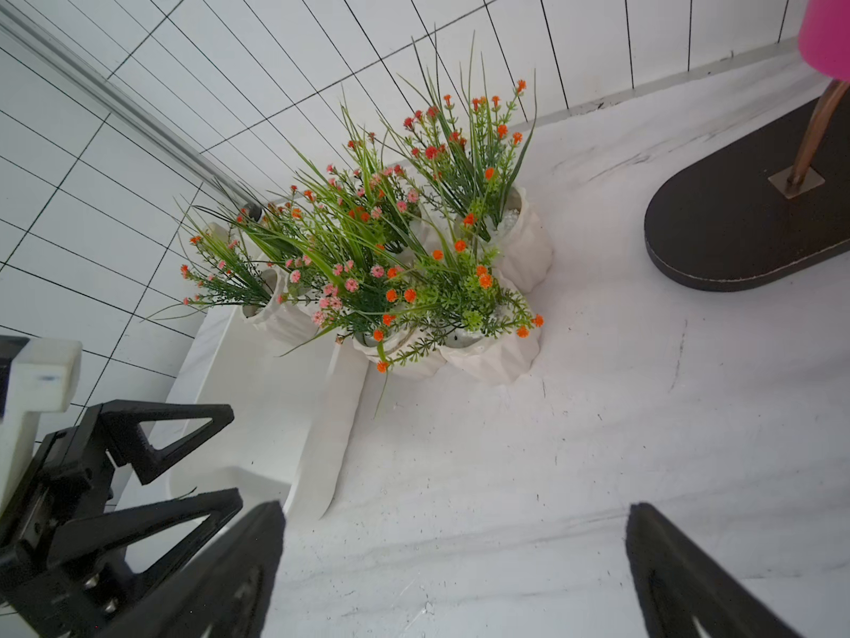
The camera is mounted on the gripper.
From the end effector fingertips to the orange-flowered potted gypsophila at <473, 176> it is 0.261 m.
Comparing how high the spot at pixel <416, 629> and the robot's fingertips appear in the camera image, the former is lower.
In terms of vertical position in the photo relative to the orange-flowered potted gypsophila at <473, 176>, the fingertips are further down.
